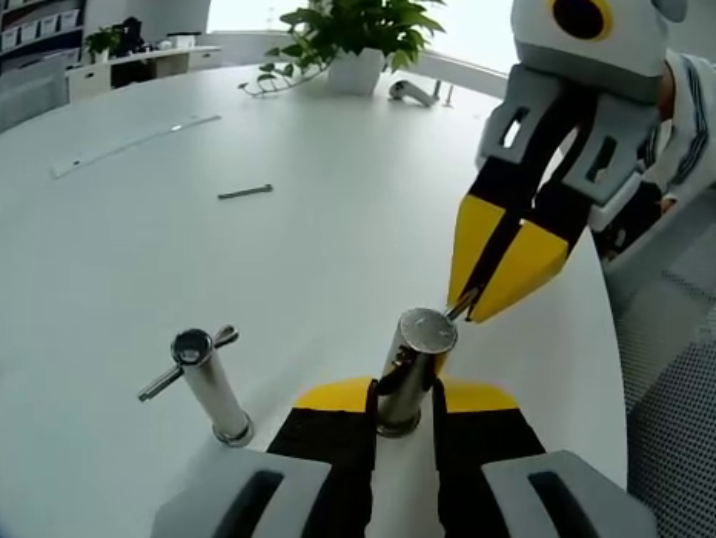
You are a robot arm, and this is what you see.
**Question:** Would the fitted pin at (209, 388) be more than 20 centimeters from the camera in this shot? Reply YES or NO.
**Answer:** NO

**Question:** Give me the direct distance from the upright metal pin at (417, 342) to the fitted pin at (209, 388).
**Answer:** Roughly 6.7 centimeters

**Question:** Say the depth of the upright metal pin at (417, 342).
**Answer:** Roughly 10.0 centimeters

